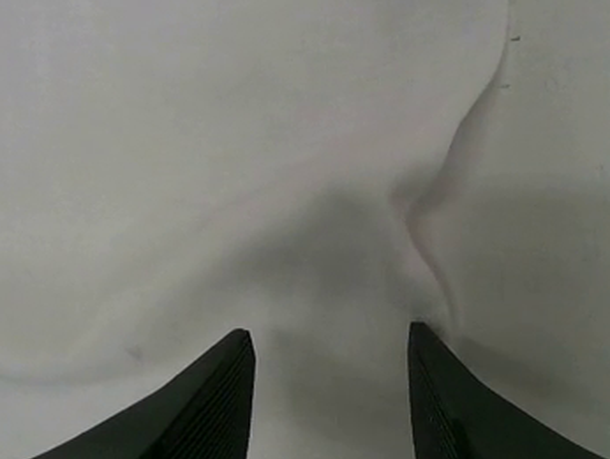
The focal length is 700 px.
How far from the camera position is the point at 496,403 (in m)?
0.10

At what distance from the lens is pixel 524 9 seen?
13.2cm

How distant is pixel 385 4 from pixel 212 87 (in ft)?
0.16

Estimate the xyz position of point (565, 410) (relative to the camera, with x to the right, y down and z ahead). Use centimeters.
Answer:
(5.2, 3.6, 13.4)

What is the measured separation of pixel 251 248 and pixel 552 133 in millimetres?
77

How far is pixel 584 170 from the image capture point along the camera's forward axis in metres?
0.13

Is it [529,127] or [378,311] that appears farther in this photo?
[378,311]

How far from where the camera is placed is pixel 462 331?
0.473 ft

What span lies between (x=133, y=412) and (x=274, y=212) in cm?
7.5

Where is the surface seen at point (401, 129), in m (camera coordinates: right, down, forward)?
(0.021, -0.021, 0.148)

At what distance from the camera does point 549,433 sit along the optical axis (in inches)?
3.41

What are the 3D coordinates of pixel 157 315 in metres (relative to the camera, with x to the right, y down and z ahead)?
(-0.040, 0.023, 0.190)

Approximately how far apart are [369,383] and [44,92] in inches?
5.00

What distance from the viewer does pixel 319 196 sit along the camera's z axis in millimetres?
160

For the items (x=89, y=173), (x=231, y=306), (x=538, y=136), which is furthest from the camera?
(x=89, y=173)

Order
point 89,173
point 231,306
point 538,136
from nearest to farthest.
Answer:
point 538,136 → point 231,306 → point 89,173

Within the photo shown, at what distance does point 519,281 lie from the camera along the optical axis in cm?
13.7

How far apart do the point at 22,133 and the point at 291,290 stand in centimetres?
10.4

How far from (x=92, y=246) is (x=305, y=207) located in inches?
2.88

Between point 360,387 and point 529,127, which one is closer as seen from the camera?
point 529,127

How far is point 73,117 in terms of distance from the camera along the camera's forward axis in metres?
0.20

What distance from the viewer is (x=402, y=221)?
149 mm

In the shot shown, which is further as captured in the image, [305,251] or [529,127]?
[305,251]
